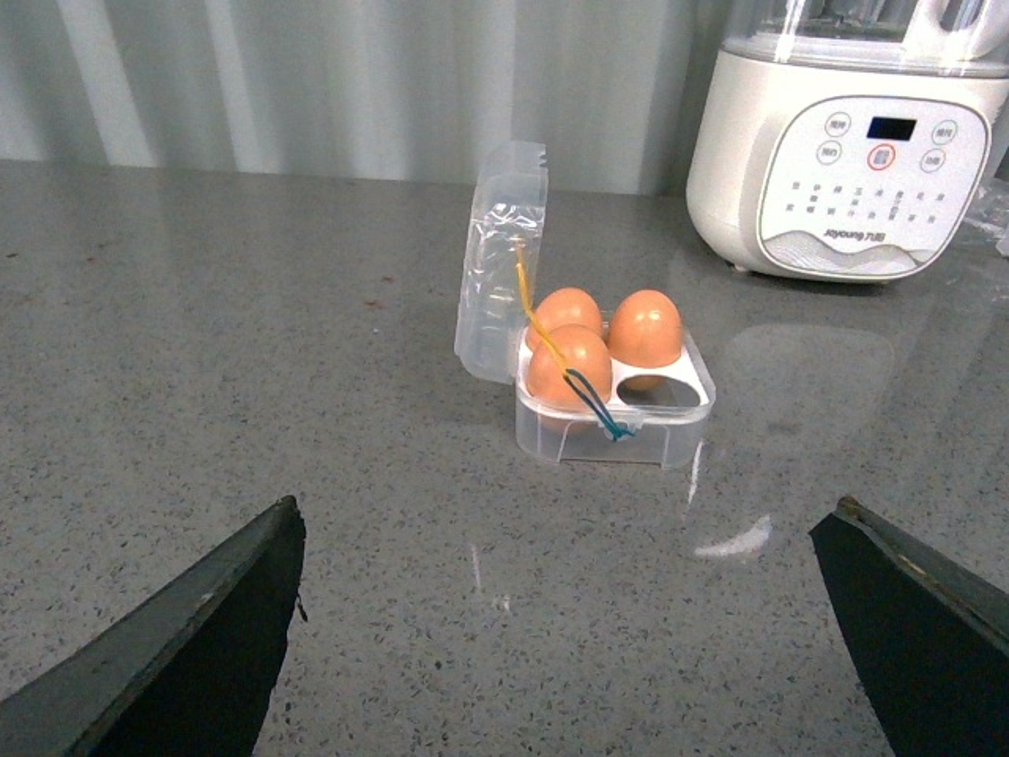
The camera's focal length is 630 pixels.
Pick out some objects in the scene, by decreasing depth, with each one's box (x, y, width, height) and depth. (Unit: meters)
- white kitchen appliance: [687, 0, 322, 282]; 0.449 m
- brown egg: [525, 287, 77, 65]; 0.340 m
- brown egg: [607, 290, 76, 100]; 0.334 m
- clear plastic egg carton: [516, 326, 200, 142]; 0.305 m
- brown egg: [527, 325, 85, 87]; 0.302 m
- yellow and blue string: [516, 240, 118, 202]; 0.299 m

